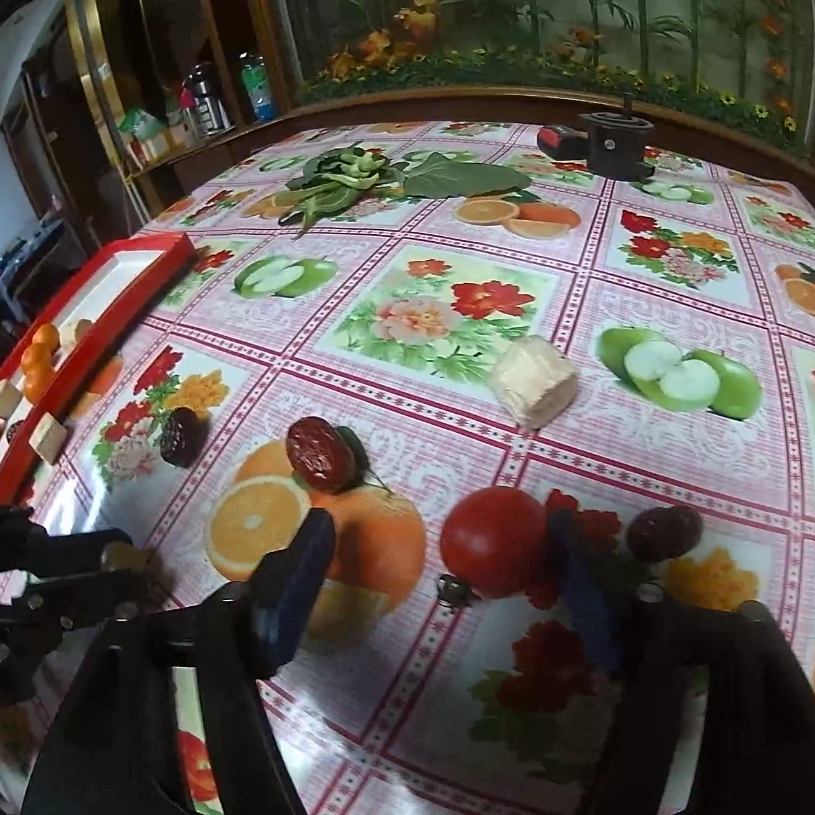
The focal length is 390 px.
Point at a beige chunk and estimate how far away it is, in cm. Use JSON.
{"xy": [533, 377], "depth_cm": 12.8}
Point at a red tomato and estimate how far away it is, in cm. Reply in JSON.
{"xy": [494, 532], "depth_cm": 9.6}
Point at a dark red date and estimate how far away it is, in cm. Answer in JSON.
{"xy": [321, 458], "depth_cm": 13.0}
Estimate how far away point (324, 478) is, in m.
0.129
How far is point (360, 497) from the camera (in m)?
0.137
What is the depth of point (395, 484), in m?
0.139
